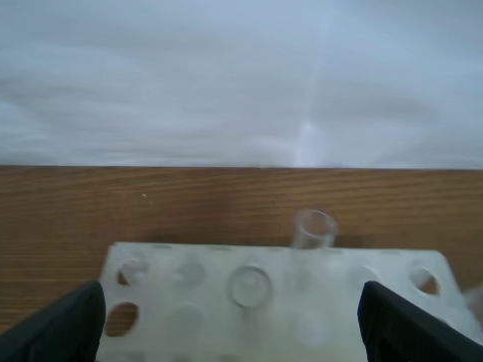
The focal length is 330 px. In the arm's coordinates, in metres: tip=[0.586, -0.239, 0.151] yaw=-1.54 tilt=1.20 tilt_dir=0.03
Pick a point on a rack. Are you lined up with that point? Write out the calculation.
Rack: at (277, 307)
Where the gripper would land if lowered straight down: below the image
Offset right in the image ≈ 0.022 m
Offset up in the image ≈ 0.024 m
Image right, in the arm's axes = (cos(yaw), sin(yaw)) = (cos(-1.54), sin(-1.54)) = (0.031, -1.000)
Image up, in the arm's axes = (-sin(yaw), cos(yaw)) = (1.000, 0.031)
Move = offset right × image right + offset up × image up = 0.022 × (0.031, -1.000) + 0.024 × (1.000, 0.031) = (0.025, -0.021) m
New position = tip + move = (0.586, -0.239) + (0.025, -0.021) = (0.611, -0.260) m
Length of the move = √(0.025² + (-0.021)²) = 0.033 m
Lined up (within 0.02 m)? 0.033 ≥ 0.02, so no
